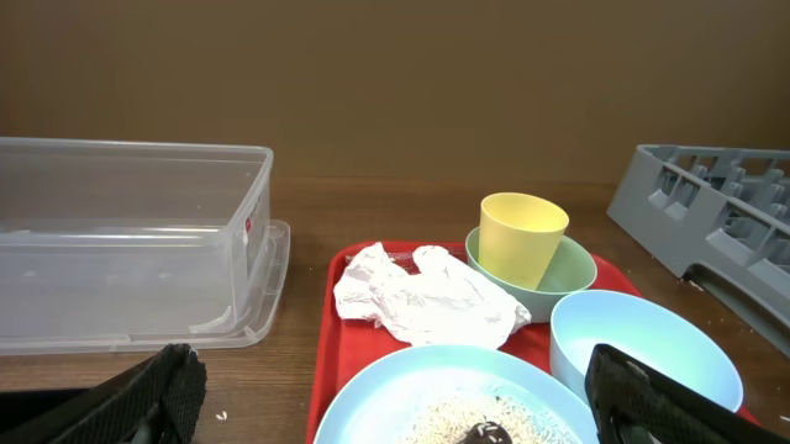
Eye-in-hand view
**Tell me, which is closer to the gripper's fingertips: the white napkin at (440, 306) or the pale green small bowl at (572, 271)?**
the white napkin

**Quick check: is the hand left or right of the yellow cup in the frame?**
left

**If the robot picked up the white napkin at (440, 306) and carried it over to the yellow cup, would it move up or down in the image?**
up

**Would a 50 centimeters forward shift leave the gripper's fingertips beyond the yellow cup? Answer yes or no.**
yes

